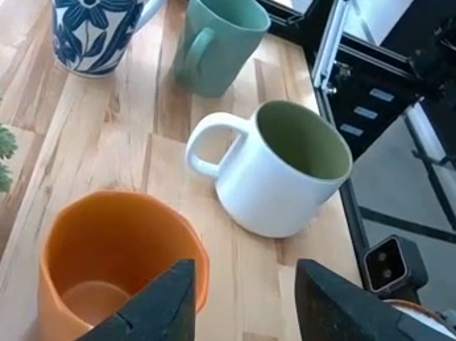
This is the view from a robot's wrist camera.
> Which direction, right or left in the image, do you nudge the orange mug located at (117, 271) to move it nearer the green mug located at (220, 34)?
right
> Suppose a light puff of air blows the orange mug located at (117, 271) slightly toward the camera's left. Do the orange mug located at (117, 271) and the green mug located at (220, 34) end up further apart or closer together?
further apart
> Suppose a cable pulls the orange mug located at (117, 271) and the green mug located at (220, 34) toward the lens at the same speed. Does the orange mug located at (117, 271) arrive first?
yes
